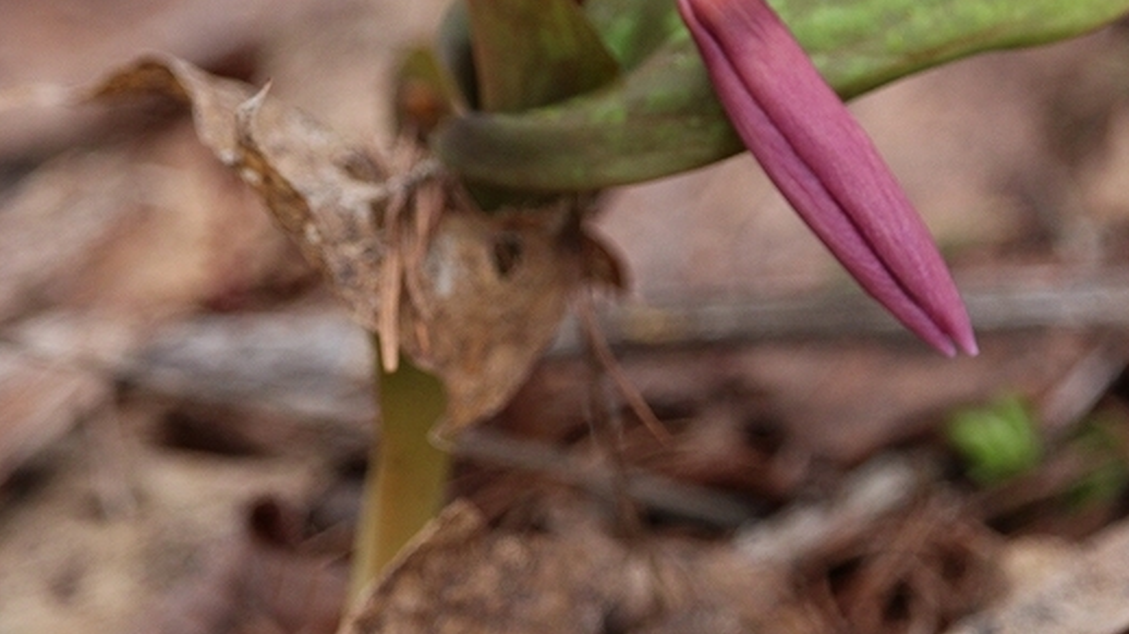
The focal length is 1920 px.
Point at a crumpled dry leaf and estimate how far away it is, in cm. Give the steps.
Pixel: (371, 253)
Edges: (127, 66), (545, 345)
Size in pixels = sqrt((545 - 127)**2 + (345 - 66)**2) = 503 px
True size ~ 4.2 cm
Depth = focal length * true size / size in pixels = 1920 * 4.2 / 503 = 16.0 cm
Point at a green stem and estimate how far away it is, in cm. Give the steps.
Pixel: (399, 471)
Edges: (354, 602), (423, 371)
Size in pixels = sqrt((423 - 354)**2 + (602 - 371)**2) = 241 px
True size ~ 2.2 cm
Depth = focal length * true size / size in pixels = 1920 * 2.2 / 241 = 17.5 cm
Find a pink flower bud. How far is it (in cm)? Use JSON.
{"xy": [798, 131], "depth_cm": 14.4}
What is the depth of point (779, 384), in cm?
22.7
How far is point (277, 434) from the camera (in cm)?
22.7
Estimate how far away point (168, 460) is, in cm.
22.6
